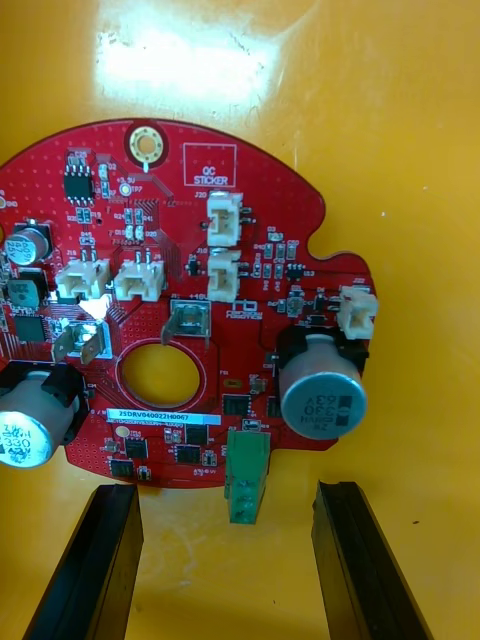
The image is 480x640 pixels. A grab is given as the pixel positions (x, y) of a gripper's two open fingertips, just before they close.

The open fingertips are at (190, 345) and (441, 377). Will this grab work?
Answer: Yes

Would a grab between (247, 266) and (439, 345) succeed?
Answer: No

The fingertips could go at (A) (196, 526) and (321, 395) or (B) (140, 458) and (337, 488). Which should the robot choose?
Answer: B

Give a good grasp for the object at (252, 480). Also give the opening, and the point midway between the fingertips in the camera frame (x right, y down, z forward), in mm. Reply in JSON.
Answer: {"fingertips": [[180, 458], [307, 469]], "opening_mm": 32, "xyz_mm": [3, 38, 97]}

